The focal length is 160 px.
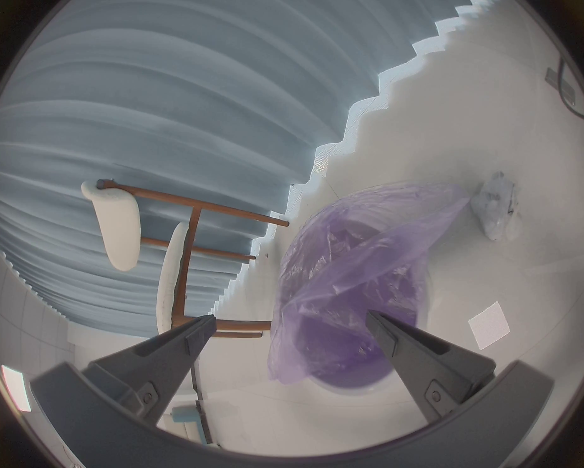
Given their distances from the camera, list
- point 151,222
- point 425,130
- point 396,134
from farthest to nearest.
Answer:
point 151,222
point 396,134
point 425,130

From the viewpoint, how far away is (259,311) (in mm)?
788

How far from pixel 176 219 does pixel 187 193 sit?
190 millimetres

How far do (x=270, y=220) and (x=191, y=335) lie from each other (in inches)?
25.51

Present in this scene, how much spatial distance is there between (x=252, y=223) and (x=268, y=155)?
0.37m

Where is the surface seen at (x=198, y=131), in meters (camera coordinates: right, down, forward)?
(-0.266, -0.294, 0.380)

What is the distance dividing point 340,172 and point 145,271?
1.13m

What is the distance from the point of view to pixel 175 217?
0.62 metres

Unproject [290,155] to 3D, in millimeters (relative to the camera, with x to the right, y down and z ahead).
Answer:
(-4, -288, 563)

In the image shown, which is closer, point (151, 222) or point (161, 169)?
point (161, 169)

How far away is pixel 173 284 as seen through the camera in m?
0.31

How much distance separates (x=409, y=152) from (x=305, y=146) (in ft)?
1.24

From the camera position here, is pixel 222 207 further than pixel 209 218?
No

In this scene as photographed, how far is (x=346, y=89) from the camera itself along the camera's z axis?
443mm

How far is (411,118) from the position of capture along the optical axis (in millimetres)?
352

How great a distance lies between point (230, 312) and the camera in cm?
111.5

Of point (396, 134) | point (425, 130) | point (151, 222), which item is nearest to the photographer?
point (425, 130)

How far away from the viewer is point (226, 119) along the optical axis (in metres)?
0.41

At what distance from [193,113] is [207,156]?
0.17 meters

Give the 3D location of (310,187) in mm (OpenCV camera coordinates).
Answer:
(80, -195, 674)

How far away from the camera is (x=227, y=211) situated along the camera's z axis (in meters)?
0.58

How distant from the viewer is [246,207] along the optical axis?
665mm

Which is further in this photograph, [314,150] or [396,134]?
[314,150]
